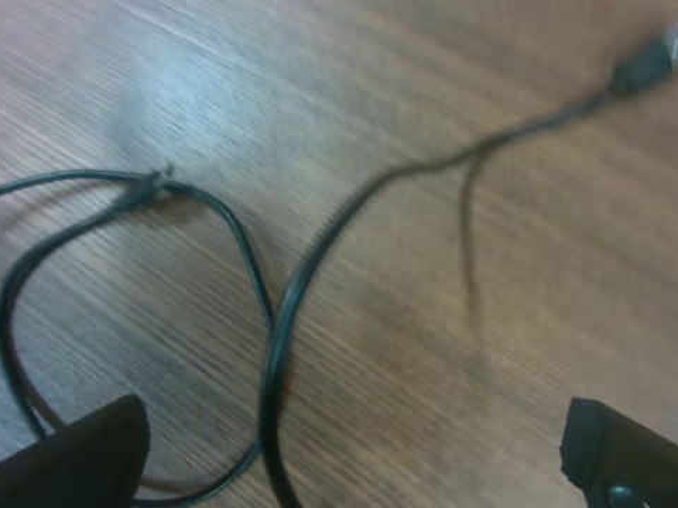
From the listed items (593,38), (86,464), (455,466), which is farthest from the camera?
(593,38)

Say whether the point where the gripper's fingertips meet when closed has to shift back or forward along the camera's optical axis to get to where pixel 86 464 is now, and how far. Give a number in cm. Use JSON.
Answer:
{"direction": "back", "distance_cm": 1.9}

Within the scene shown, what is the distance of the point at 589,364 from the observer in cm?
14.7

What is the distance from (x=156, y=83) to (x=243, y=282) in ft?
0.296

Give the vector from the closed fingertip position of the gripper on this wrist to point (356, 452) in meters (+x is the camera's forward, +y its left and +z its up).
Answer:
(0.057, -0.001, -0.031)

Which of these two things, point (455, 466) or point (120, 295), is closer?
point (455, 466)

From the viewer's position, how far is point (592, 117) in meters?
0.161

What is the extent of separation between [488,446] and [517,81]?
13.1 cm

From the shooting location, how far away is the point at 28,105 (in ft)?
0.633

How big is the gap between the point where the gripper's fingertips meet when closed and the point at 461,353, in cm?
6.9

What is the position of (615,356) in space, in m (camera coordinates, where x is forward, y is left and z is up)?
(0.146, -0.091, -0.034)

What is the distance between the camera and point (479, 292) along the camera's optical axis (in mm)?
156

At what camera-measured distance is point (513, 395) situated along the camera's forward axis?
0.148 metres

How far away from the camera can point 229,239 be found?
0.171 meters

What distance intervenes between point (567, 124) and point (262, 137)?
0.113 m

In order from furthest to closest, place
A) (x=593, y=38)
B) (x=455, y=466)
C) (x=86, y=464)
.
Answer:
(x=593, y=38) > (x=455, y=466) > (x=86, y=464)

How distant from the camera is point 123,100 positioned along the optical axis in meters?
0.188

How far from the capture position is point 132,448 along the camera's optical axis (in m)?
0.090

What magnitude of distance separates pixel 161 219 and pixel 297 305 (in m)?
0.062

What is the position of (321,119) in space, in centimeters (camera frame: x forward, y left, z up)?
(17.5, 0.6, 5.1)

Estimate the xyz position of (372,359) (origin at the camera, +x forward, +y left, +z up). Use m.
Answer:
(0.156, -0.012, -0.036)

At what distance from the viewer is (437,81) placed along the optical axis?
17.2 centimetres

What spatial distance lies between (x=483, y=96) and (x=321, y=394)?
12.3cm

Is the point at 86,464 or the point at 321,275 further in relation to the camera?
the point at 321,275

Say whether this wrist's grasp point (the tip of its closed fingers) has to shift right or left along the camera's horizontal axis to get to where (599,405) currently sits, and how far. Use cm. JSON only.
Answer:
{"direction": "right", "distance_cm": 4.5}
